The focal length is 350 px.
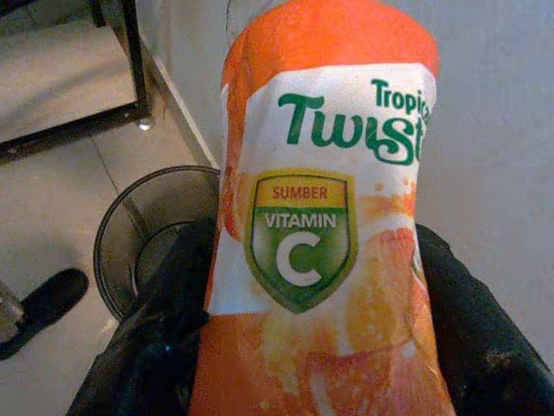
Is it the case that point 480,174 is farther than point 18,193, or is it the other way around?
point 18,193

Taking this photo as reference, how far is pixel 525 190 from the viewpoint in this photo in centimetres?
19.0

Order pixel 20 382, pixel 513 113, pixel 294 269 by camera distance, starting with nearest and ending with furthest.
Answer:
1. pixel 294 269
2. pixel 513 113
3. pixel 20 382

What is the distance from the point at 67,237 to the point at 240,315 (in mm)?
731

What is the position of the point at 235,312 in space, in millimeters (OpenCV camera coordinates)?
(-7, 19, 62)

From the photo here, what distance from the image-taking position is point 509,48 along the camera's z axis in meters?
0.169

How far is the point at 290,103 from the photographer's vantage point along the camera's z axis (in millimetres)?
65

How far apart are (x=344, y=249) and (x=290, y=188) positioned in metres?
0.014

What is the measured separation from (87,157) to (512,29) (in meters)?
0.764

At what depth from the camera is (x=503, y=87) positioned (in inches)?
7.03

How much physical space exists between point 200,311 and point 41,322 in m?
0.688

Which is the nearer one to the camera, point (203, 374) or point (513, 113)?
point (203, 374)

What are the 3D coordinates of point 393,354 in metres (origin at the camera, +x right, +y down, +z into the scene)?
(0.019, 0.025, 0.058)

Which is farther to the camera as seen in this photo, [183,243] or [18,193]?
[18,193]

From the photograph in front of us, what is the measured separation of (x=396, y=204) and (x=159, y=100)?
32.65 inches

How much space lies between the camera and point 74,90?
0.745 metres

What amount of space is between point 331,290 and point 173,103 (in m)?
0.773

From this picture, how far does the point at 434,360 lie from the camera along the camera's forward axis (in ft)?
0.200

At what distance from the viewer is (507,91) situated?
177 millimetres

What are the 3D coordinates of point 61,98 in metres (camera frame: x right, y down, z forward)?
(-0.453, -0.221, 0.732)

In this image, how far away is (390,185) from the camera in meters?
0.064

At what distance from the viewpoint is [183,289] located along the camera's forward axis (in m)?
0.064

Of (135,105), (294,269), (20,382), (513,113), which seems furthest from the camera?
(135,105)
